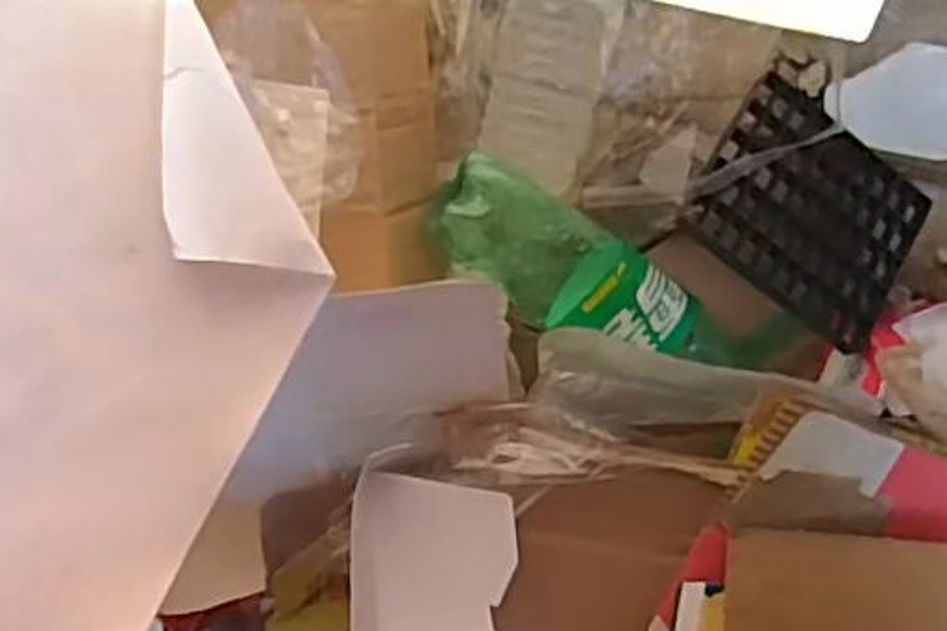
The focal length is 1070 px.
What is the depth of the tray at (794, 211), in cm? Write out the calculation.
Edges: (719, 141), (898, 281)
True span ≈ 13.0 cm
Span in pixels = √((898 - 719)² + (281 - 141)²) = 227 px
Depth = focal length · true span / span in pixels = 1070 · 13.0 / 227 = 61.3 cm
